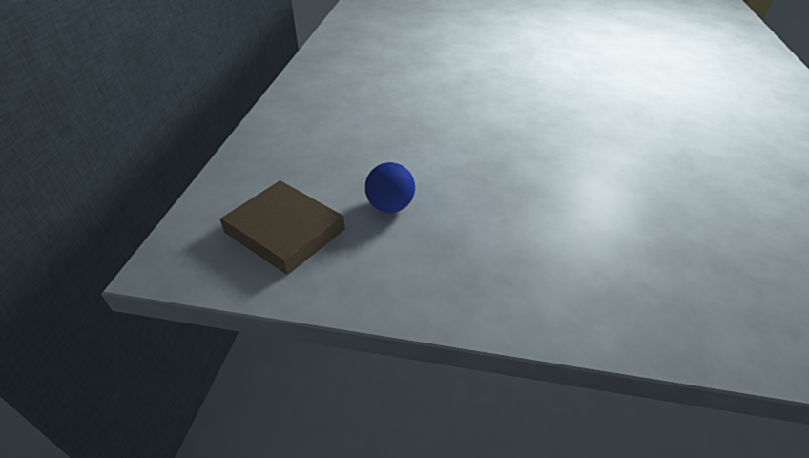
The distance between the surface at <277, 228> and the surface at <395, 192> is 13 cm.
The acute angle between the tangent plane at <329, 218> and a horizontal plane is 1 deg.
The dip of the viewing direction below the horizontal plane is 43 deg.
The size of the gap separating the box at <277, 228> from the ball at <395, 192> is 3 cm.
